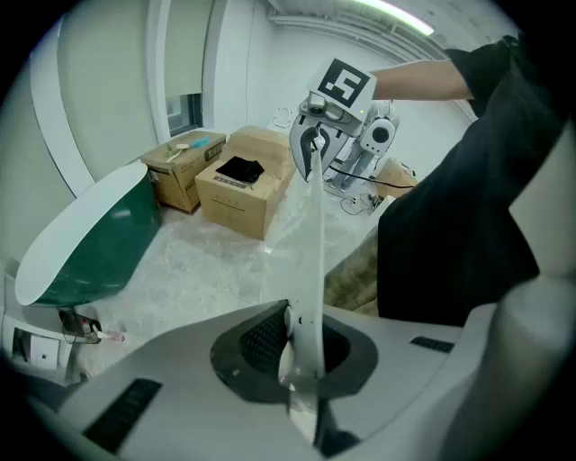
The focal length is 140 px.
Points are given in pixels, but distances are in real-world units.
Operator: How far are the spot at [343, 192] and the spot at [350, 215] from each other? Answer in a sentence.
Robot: The spot at [343, 192] and the spot at [350, 215] sit about 53.6cm from each other.
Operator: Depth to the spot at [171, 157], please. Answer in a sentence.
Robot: The distance from the camera to the spot at [171, 157] comes out to 80.1cm.
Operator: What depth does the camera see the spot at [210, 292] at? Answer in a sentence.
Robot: Along the camera's viewing axis, the spot at [210, 292] is 82.1cm out.
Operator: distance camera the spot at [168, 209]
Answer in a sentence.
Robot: The z-distance from the camera to the spot at [168, 209] is 114.6cm.
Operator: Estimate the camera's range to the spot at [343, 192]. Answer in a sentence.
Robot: The spot at [343, 192] sits 208.3cm from the camera.
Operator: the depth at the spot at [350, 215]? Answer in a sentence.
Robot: From the lens, the spot at [350, 215] is about 175.4cm away.
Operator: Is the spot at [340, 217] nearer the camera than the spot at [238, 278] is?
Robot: no
